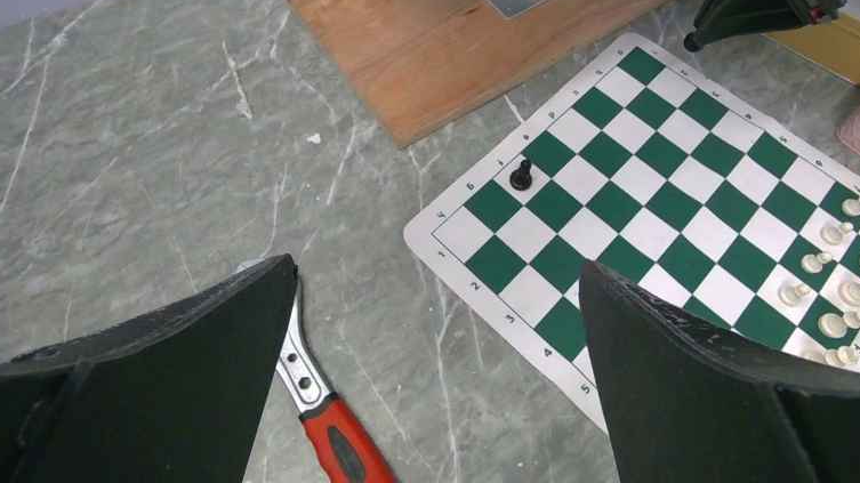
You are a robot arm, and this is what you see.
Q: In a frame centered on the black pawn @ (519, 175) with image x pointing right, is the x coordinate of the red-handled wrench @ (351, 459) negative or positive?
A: Negative.
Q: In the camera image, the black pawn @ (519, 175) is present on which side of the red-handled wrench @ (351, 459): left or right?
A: Right.
